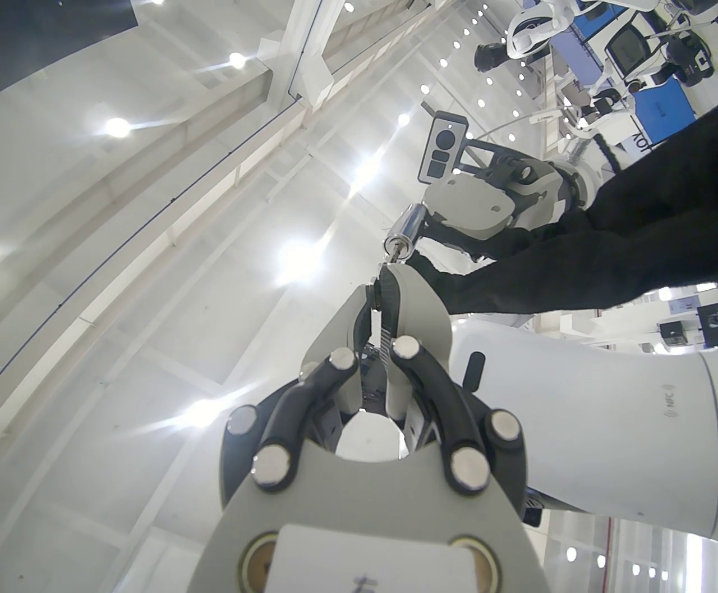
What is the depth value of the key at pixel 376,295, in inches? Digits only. 4.9
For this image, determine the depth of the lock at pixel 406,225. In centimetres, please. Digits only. 15.2
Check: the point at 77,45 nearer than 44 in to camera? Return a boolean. false
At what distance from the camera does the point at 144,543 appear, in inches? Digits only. 95.7
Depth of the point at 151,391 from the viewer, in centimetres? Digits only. 265.7
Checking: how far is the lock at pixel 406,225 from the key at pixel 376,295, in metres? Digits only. 0.052
